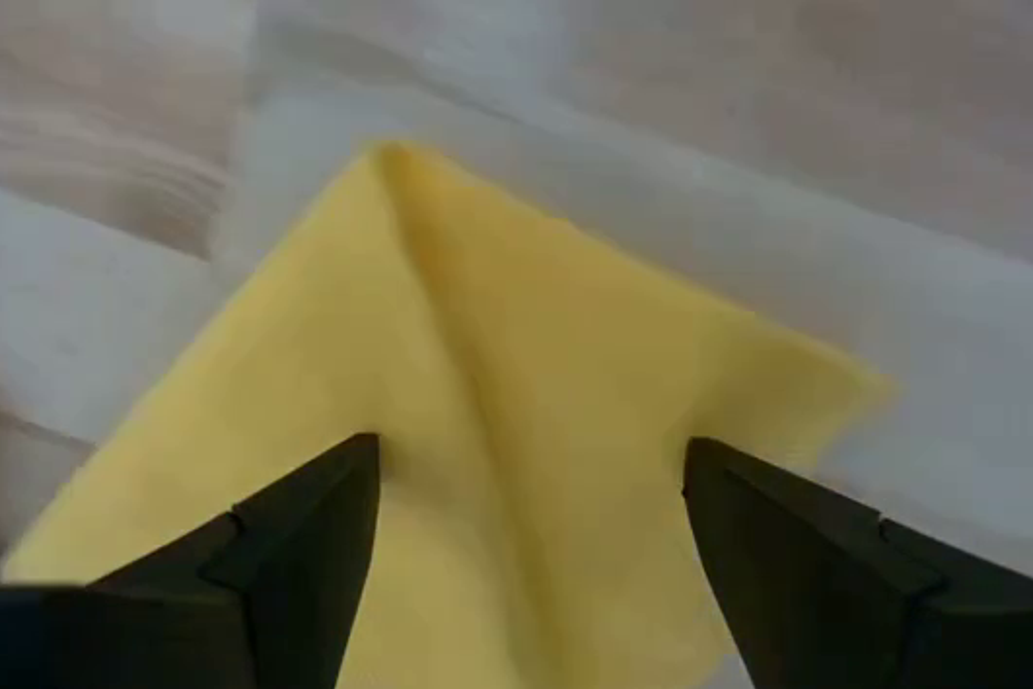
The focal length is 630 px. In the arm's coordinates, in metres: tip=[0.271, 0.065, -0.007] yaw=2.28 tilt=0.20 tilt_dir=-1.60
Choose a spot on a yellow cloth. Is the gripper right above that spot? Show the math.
Yellow cloth: at (495, 390)
Where the gripper would land: (537, 452)
Error right in the image ≈ -0.007 m
Error up in the image ≈ 0.012 m
Image right, in the arm's axes = (cos(yaw), sin(yaw)) = (cos(2.28), sin(2.28)) = (-0.651, 0.759)
Image up, in the arm's axes = (-sin(yaw), cos(yaw)) = (-0.759, -0.651)
Move = error right * image right + error up * image up = -0.007 * (-0.651, 0.759) + 0.012 * (-0.759, -0.651) = (-0.005, -0.013) m
Target = tip + move = (0.271, 0.065) + (-0.005, -0.013) = (0.266, 0.052) m
Distance to move = sqrt((-0.005)^2 + (-0.013)^2) = 0.014 m
Lined up (within 0.02 m)? 0.014 < 0.02, so yes
